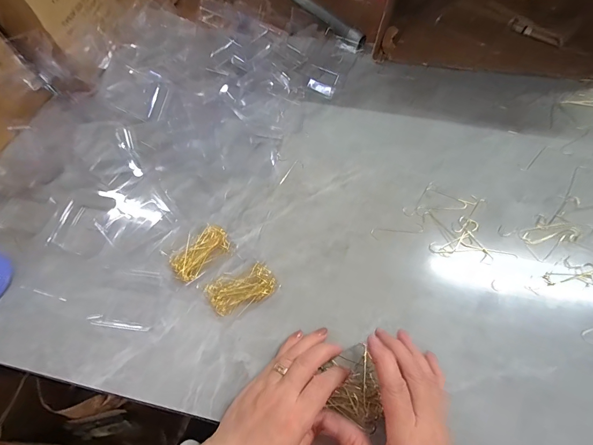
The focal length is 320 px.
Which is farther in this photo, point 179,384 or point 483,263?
point 483,263

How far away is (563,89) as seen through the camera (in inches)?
19.60

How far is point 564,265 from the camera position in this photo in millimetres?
361

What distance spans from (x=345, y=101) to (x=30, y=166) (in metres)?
0.47

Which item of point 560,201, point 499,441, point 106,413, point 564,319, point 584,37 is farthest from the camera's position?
point 106,413

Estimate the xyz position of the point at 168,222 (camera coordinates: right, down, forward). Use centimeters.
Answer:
(-16.4, 0.0, 40.8)

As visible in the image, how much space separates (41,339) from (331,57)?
57.0 centimetres

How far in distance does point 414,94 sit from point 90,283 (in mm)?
522

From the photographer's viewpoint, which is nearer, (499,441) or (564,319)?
(499,441)

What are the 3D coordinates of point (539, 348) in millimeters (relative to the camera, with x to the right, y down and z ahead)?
(243, 126, 320)

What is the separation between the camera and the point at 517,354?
1.047ft

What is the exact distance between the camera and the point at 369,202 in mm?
412

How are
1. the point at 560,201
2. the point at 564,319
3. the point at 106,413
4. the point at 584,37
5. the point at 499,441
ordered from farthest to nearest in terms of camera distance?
the point at 106,413 > the point at 584,37 > the point at 560,201 > the point at 564,319 > the point at 499,441

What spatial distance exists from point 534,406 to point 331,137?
0.38 metres

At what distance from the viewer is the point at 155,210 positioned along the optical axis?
1.368 feet

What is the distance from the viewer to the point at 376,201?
412 millimetres

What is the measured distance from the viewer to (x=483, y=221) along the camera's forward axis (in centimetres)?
39.0

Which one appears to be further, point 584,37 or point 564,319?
point 584,37

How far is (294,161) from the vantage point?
0.45 m

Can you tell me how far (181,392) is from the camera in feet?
1.04

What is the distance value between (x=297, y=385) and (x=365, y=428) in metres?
0.08

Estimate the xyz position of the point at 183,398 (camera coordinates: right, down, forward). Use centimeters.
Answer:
(-11.0, 17.2, 31.3)

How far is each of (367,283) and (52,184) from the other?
1.472 feet
